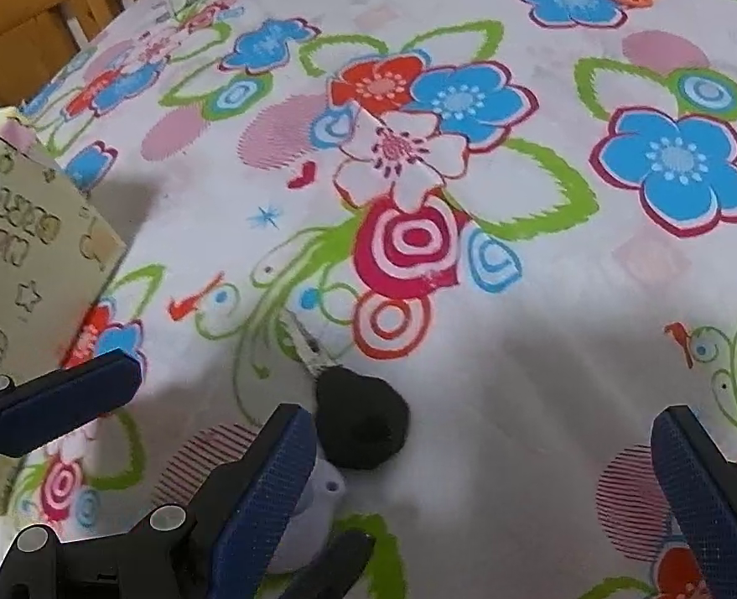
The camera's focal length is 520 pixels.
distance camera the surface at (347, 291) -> 19.8cm
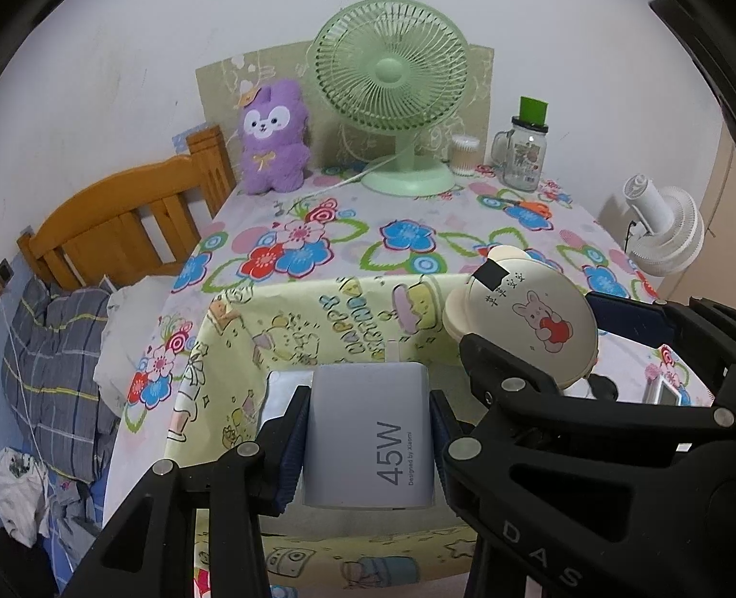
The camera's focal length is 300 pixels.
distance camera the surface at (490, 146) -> 55.6cm
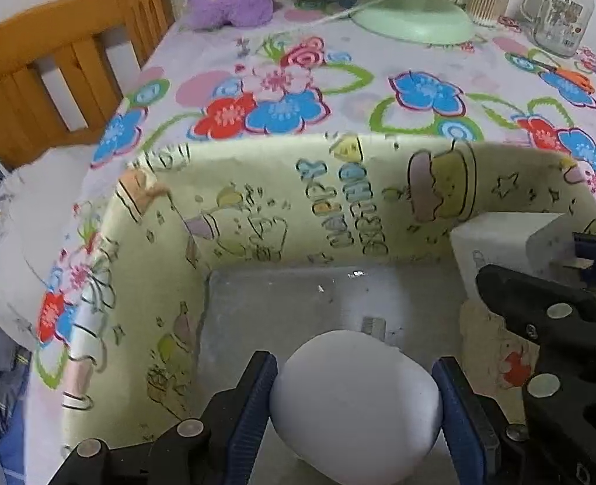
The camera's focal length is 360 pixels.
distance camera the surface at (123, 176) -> 12.9cm
